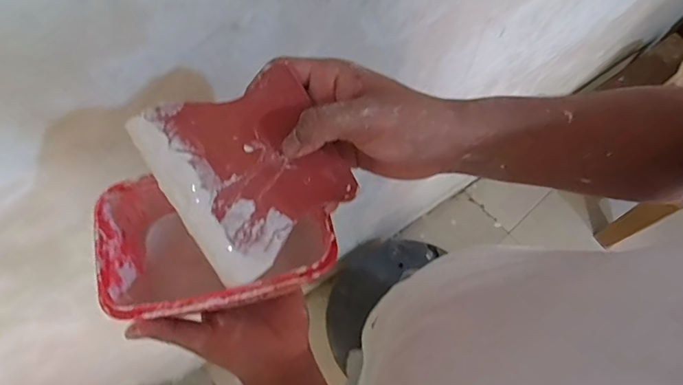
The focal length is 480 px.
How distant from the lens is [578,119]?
31.9 cm

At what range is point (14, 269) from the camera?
46.9cm

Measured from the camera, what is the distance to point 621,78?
1.583 m

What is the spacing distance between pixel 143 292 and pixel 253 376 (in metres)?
0.111

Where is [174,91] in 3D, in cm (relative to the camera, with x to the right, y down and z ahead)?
(-14.4, -8.7, 41.0)

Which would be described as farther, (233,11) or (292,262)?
(292,262)

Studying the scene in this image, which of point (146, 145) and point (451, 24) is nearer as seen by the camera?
point (146, 145)

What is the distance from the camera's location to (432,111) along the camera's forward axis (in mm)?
289

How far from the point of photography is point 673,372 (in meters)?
0.204

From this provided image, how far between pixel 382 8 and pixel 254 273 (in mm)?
311

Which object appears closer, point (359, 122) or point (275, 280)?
point (359, 122)

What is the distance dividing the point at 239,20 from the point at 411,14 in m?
0.230

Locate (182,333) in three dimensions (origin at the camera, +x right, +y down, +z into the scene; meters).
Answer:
(-0.116, 0.103, 0.347)

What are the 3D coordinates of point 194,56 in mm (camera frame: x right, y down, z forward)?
(-116, -108, 376)

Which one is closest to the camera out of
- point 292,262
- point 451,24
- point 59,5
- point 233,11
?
point 59,5

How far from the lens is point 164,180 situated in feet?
0.975

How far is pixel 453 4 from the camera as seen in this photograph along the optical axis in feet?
1.867

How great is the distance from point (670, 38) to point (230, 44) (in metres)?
1.679

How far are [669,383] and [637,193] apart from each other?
0.673 ft

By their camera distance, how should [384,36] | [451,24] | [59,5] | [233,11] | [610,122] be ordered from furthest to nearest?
[451,24]
[384,36]
[233,11]
[610,122]
[59,5]

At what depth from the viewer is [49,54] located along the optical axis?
0.293 metres

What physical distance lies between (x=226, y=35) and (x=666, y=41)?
1.686 meters

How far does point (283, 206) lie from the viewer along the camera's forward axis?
309mm
